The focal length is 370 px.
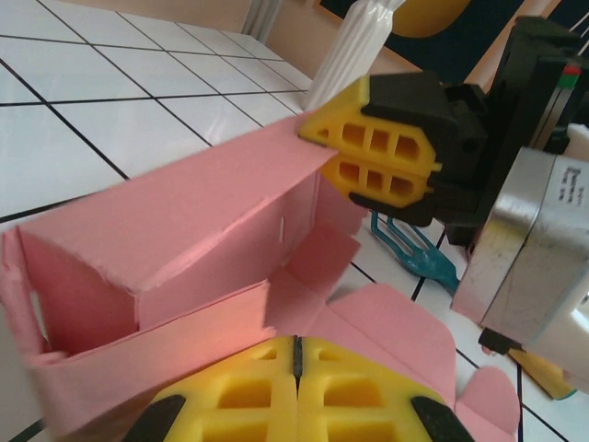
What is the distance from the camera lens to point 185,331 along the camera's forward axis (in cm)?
7.0

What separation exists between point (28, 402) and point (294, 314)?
5.25 inches

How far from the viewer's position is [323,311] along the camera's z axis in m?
0.233

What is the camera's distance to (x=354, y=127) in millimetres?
159

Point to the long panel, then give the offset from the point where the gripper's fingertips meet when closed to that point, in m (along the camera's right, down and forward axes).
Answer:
[185,203], offset (-0.030, -0.039, 0.004)

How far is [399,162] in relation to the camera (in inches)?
6.00

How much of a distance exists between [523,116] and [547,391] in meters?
0.262

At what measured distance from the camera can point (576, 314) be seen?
0.294ft

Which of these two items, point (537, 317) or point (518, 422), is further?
point (518, 422)

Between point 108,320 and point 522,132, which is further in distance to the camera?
point 522,132

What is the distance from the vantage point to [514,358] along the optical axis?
29.3 centimetres

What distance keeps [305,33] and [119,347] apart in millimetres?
765

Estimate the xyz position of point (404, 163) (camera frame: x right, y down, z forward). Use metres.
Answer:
(0.047, -0.025, 0.152)

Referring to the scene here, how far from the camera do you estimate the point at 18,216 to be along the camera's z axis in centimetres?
18.8

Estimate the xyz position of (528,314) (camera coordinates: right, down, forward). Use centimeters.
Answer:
(6.3, 2.4, 9.6)

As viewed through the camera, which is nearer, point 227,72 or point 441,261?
point 441,261

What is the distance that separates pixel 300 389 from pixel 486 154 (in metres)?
0.122

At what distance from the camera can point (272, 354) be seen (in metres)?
0.082
